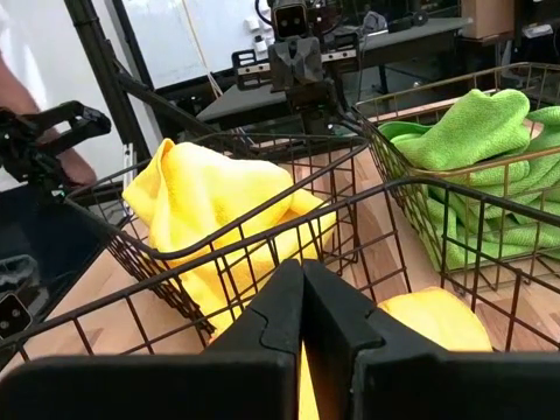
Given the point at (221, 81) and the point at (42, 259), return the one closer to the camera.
the point at (42, 259)
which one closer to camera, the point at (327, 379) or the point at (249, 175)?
the point at (327, 379)
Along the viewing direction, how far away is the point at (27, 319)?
approximately 16.3 inches
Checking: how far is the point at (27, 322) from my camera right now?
approximately 16.3 inches
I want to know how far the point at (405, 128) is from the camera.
approximately 17.7 inches
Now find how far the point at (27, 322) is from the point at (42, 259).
approximately 65.5 inches
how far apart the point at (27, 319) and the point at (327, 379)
approximately 18.0 inches
